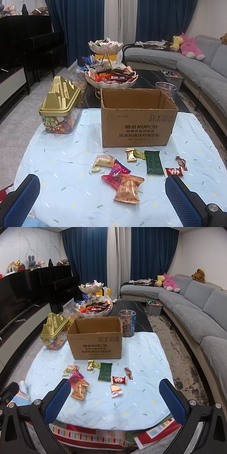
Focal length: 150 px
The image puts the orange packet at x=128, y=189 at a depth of 340 mm.
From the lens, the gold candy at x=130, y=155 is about 466 mm away.
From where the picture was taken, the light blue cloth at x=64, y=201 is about 326 mm away.
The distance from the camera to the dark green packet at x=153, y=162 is 443 mm.
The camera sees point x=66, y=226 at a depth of 270 mm.
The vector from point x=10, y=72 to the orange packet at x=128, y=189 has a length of 1766 mm.
